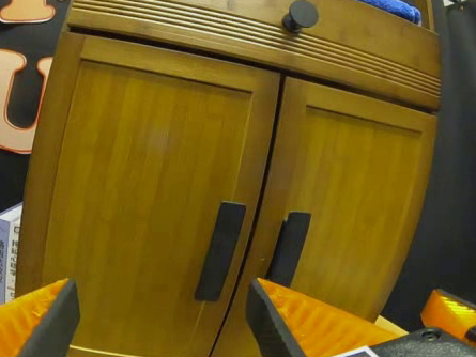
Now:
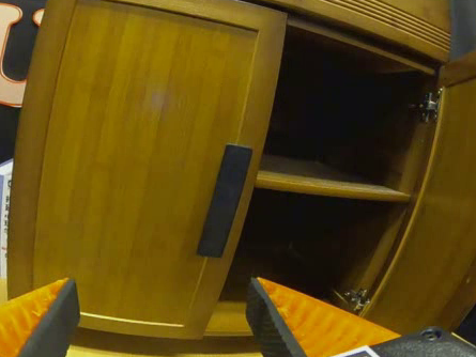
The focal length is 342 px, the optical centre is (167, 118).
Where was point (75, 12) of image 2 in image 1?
[78, 75]
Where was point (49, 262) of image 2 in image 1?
hidden
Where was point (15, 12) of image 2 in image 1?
[19, 59]
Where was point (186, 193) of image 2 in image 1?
[185, 245]
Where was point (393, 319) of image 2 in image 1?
hidden
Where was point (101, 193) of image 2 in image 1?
[104, 245]
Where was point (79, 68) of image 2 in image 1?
[83, 130]
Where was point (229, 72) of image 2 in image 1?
[224, 132]
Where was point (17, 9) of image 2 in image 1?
[21, 56]
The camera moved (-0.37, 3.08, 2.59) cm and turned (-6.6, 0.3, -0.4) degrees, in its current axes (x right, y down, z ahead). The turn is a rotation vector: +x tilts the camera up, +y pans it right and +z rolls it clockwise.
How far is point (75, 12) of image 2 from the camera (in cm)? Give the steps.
Same point in image 1: (78, 75)
Lens distortion: too large to triangulate
Estimated depth: about 34.7 cm
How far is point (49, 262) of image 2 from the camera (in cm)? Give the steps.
Same point in image 1: hidden, so can't triangulate
Estimated depth: about 36.8 cm
